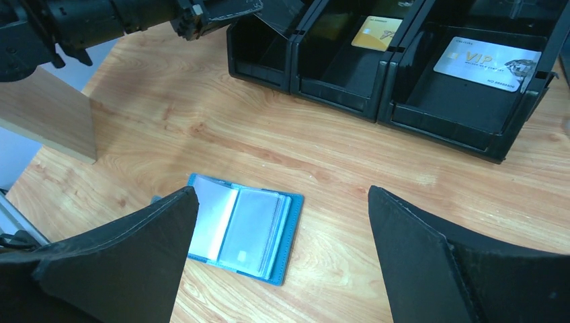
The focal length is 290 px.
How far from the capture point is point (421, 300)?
9.1 cm

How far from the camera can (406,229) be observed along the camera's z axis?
0.334ft

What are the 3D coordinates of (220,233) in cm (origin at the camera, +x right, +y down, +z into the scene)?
(-7.4, 8.9, 34.6)

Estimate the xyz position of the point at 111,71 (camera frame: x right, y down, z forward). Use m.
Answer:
(-0.389, -0.201, 0.653)

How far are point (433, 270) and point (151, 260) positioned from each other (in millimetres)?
91

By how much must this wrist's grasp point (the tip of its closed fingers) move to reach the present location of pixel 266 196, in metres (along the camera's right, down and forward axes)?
(-0.013, 0.025, 0.197)

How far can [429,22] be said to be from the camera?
0.30 meters

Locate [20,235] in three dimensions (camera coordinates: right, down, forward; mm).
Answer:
(-461, 132, 503)

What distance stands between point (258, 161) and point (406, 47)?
0.720ft

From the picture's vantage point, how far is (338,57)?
0.41 metres

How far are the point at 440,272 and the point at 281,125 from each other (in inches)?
13.10

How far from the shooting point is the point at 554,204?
24.8cm

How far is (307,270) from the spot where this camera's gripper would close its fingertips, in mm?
188

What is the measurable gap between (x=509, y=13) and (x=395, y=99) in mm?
154

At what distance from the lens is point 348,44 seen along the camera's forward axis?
1.343 feet

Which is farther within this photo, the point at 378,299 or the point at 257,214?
the point at 257,214

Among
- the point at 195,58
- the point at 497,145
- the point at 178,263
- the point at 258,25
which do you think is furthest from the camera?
the point at 195,58

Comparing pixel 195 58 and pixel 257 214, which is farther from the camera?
pixel 195 58

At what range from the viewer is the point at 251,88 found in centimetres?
45.3

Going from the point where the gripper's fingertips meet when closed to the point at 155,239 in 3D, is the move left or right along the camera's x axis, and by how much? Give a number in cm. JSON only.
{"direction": "left", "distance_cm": 3.9}

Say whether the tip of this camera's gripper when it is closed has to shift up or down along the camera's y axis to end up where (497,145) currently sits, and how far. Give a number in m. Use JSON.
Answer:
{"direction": "up", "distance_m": 0.030}

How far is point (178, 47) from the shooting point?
1.922 feet

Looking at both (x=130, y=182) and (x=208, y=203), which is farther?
(x=130, y=182)

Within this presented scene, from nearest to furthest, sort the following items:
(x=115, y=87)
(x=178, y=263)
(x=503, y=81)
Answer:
(x=178, y=263) < (x=503, y=81) < (x=115, y=87)

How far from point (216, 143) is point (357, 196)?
0.23 m

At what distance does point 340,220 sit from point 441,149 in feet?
0.43

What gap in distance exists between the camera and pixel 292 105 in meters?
0.41
